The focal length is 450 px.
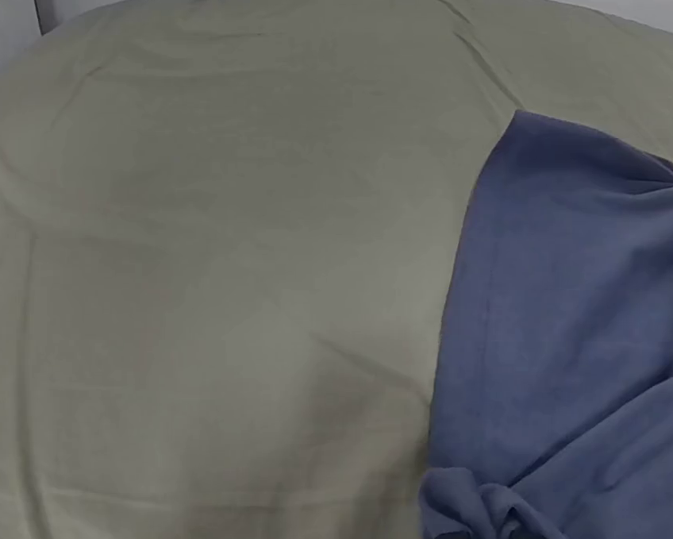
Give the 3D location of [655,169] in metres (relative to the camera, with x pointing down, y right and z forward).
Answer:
(-0.074, 0.199, 0.239)

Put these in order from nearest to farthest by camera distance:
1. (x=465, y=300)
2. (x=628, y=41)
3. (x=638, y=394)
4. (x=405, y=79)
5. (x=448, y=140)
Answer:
(x=638, y=394), (x=465, y=300), (x=448, y=140), (x=405, y=79), (x=628, y=41)

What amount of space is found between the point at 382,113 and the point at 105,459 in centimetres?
29.0

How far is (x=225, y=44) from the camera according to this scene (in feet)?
1.625

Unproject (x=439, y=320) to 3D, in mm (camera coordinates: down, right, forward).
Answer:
(23, 46, 200)

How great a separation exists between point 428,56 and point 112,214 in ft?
1.084

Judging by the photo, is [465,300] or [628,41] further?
[628,41]

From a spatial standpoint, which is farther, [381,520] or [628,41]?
[628,41]

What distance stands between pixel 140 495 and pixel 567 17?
0.847 m

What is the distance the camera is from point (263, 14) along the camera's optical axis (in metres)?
0.592

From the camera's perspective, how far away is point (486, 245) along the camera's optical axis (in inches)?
8.72

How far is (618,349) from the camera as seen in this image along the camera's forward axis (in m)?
0.166

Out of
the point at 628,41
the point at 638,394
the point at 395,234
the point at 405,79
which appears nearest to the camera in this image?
the point at 638,394

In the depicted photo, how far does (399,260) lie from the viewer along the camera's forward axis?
0.747 ft

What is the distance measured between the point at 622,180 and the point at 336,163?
0.184 metres

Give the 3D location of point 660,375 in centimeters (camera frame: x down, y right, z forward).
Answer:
(4.3, 13.7, 15.3)

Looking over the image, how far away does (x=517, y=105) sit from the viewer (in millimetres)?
350

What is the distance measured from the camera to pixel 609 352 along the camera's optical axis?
0.545 feet

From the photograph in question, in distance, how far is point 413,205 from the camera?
0.257 m

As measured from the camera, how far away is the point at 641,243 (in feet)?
0.641

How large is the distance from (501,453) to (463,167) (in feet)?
0.632

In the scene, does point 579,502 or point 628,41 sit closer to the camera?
point 579,502

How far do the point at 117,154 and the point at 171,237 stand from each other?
0.438 ft
